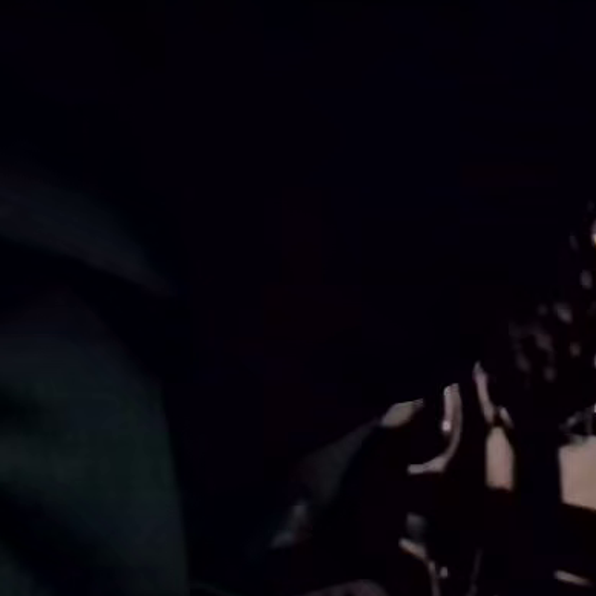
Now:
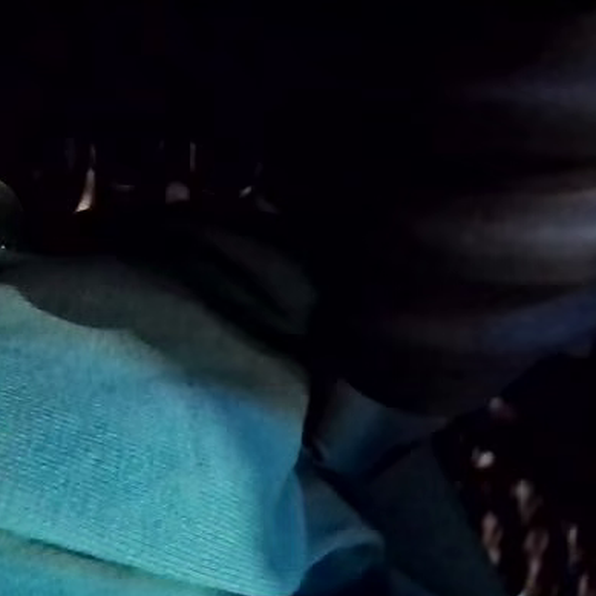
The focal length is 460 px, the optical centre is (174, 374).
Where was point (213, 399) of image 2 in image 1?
out of view
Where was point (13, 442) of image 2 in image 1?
out of view
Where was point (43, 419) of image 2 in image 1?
out of view
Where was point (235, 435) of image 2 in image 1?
out of view
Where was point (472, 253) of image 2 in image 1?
moved
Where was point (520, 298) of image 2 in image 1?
moved
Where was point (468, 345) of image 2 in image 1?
moved
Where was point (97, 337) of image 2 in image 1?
out of view
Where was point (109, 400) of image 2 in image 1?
out of view
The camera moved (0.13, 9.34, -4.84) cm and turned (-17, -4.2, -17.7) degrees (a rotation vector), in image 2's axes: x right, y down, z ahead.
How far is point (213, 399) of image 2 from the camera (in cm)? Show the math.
In image 1: out of view, so can't triangulate
Estimated depth: about 6.8 cm
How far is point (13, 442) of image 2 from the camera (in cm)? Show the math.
In image 1: out of view, so can't triangulate
Estimated depth: about 5.8 cm
